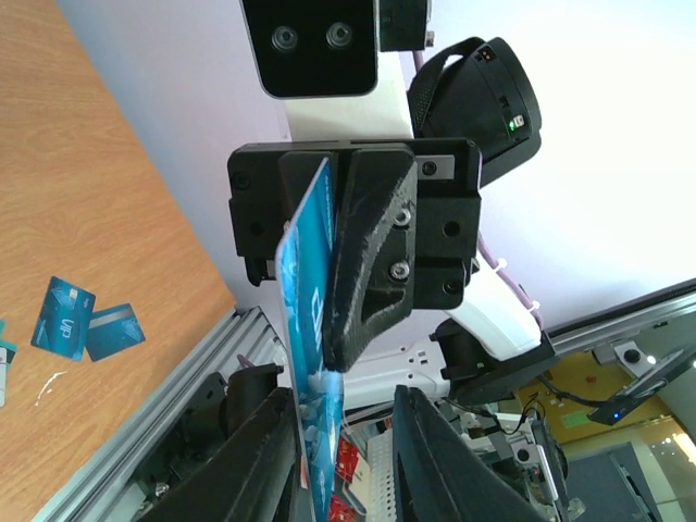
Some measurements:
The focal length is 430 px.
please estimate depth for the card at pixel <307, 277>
8.6 centimeters
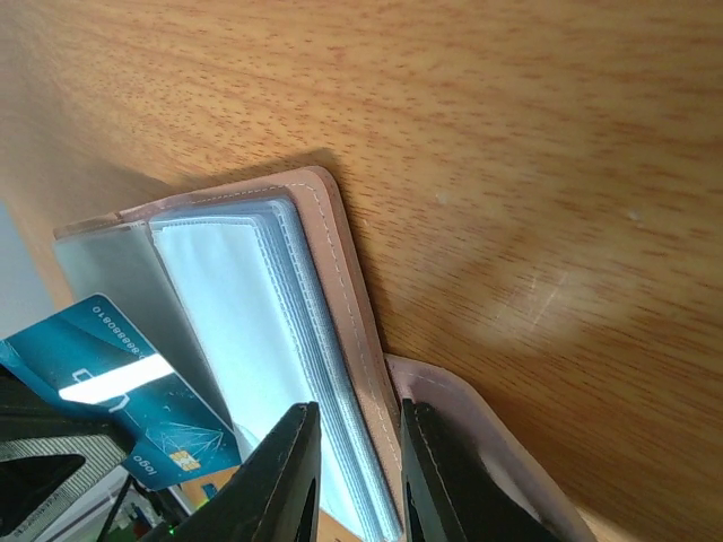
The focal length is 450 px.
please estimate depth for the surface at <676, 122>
4.4 centimeters
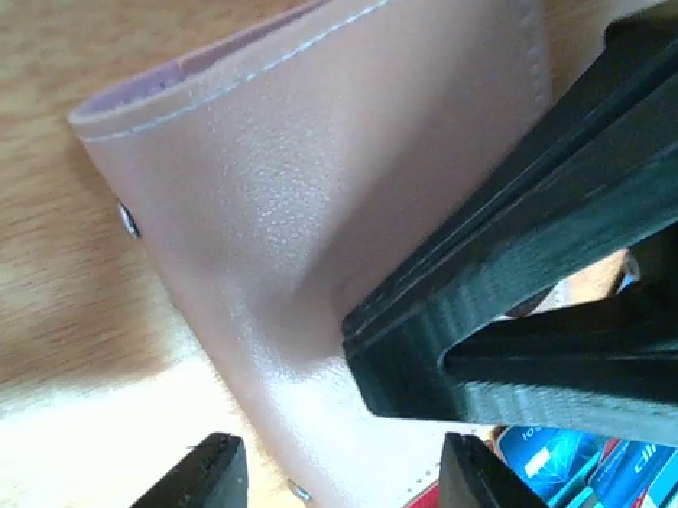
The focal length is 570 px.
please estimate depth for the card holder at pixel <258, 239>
8.7 centimeters
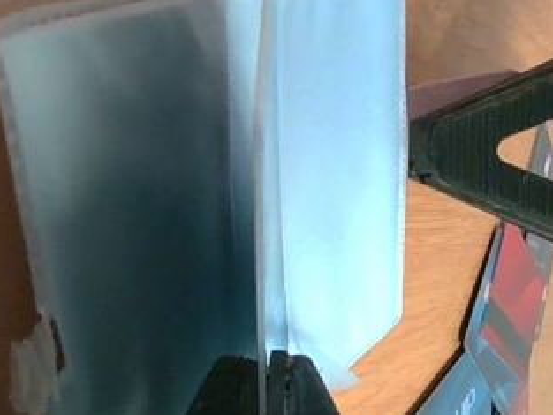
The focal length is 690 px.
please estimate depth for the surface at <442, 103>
19.5 centimeters
